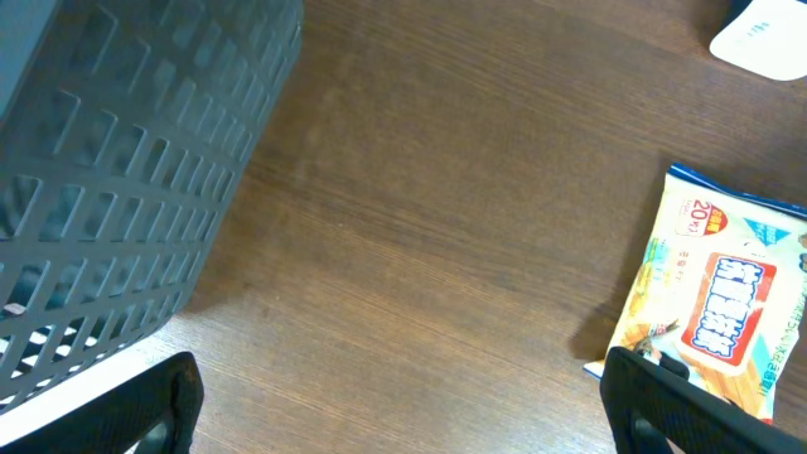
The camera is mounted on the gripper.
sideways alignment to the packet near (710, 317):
right by 0.271 meters
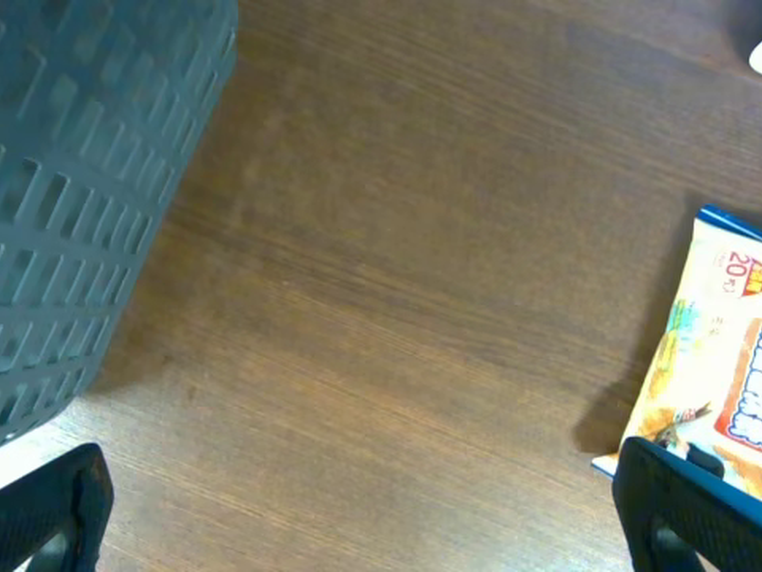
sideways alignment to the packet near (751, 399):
right by 0.271 meters
